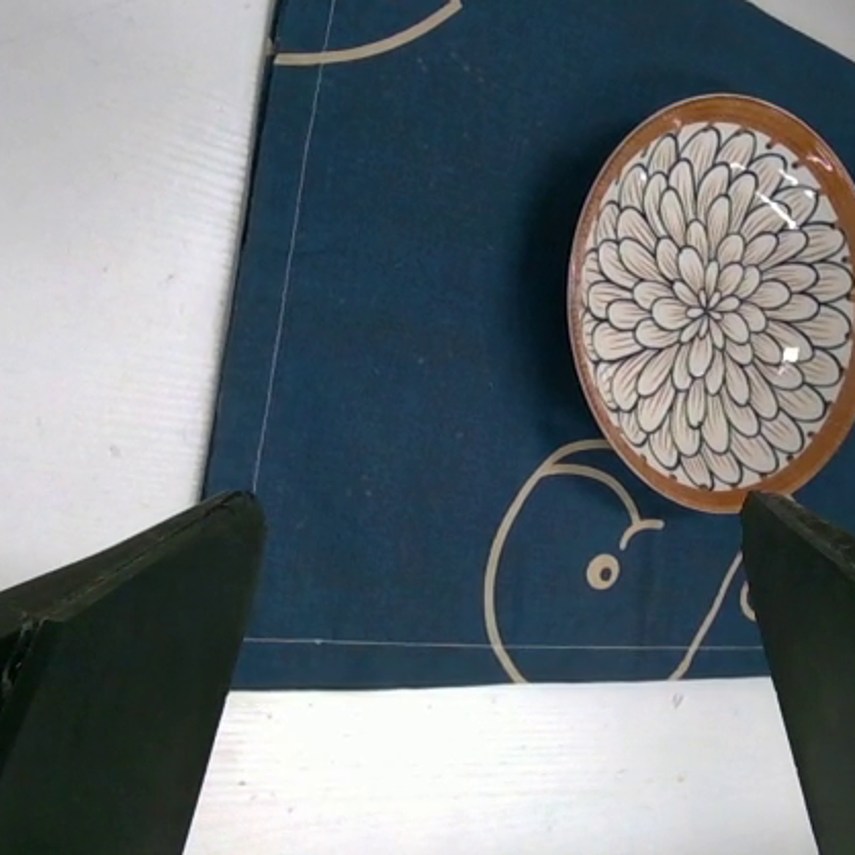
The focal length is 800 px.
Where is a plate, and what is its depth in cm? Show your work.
Position in the image: (723, 285)
Edges: (725, 95), (725, 510)
Span in the image = 510 − 95 = 415 px
Physical span ≈ 20.4 cm
Distance = focal length × physical span / span in the image = 800 × 20.4 / 415 = 39.3 cm
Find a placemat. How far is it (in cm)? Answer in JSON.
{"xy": [465, 541], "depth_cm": 37.0}
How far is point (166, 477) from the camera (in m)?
0.307
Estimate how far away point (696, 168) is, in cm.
40.6
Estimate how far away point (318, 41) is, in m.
0.322
